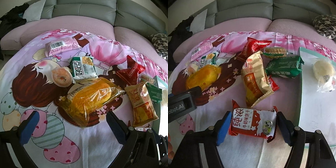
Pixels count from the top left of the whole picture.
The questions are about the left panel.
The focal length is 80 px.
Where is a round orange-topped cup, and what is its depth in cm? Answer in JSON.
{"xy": [61, 77], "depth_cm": 16.3}
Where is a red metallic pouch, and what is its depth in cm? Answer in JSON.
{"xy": [130, 72], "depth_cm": 15.2}
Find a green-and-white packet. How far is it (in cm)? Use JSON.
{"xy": [83, 67], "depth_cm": 17.1}
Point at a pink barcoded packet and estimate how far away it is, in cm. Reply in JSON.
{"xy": [62, 45], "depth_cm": 19.2}
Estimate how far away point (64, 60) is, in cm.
20.5
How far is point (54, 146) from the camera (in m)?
0.114
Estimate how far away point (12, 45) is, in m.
0.582
